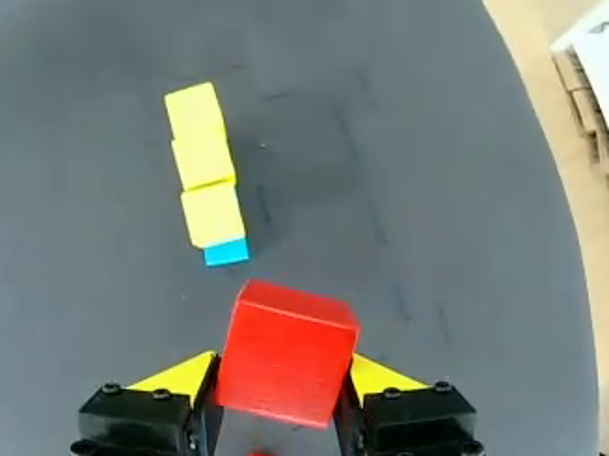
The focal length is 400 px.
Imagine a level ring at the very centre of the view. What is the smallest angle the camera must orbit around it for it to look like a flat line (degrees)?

80

